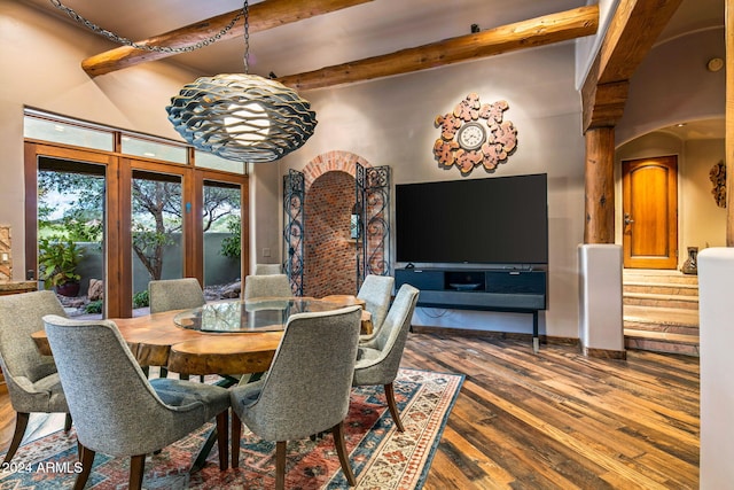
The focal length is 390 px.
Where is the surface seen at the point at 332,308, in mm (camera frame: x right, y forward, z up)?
(-251, 2805, -453)

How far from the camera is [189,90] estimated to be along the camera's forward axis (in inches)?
90.4

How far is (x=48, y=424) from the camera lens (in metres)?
2.56

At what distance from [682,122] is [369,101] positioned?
3682mm

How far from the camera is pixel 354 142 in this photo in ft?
18.2

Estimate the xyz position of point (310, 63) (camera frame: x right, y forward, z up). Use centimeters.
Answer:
(-71, 489, 227)

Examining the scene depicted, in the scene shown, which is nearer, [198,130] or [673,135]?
[198,130]

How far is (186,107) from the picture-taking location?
2.33 metres

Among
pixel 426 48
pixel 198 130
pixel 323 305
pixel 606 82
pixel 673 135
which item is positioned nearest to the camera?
pixel 198 130

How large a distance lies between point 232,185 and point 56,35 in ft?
8.12

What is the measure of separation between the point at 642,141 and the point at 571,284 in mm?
3792

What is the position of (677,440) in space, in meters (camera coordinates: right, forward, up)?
(1.84, 2.31, -1.15)

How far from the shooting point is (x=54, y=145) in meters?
3.80

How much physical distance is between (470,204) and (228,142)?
304cm

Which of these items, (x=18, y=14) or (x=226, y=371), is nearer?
(x=226, y=371)

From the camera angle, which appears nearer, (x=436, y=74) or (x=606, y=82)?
(x=606, y=82)

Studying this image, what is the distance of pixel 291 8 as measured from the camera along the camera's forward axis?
3.10 meters

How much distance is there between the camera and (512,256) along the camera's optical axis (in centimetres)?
449

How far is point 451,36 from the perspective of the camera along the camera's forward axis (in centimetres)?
428

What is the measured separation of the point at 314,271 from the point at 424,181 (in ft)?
7.76

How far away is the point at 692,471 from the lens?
1.99m

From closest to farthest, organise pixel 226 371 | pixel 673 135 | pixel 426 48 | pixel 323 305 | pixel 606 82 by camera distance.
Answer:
pixel 226 371
pixel 323 305
pixel 606 82
pixel 426 48
pixel 673 135

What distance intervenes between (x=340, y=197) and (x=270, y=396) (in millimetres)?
5100
